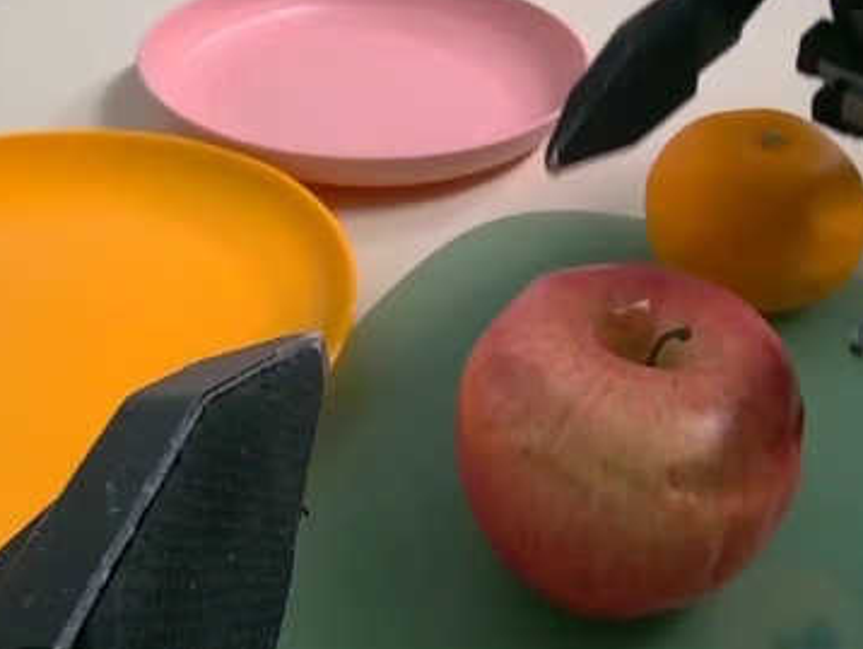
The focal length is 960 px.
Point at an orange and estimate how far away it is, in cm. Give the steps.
Position in the image: (755, 206)
Endpoints: (658, 153), (862, 255)
Size in pixels = sqrt((862 - 658)^2 + (255 - 153)^2) = 228 px
Physical size: about 7.2 cm
Distance from the camera = focal length * physical size / size in pixels = 960 * 7.2 / 228 = 30.3 cm
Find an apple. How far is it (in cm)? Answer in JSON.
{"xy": [627, 437], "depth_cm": 17.9}
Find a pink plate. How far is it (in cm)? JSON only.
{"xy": [362, 78], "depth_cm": 43.4}
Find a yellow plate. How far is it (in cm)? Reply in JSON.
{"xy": [15, 329], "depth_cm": 28.2}
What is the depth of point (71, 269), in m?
0.31
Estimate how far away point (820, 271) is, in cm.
29.4
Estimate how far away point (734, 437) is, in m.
0.18
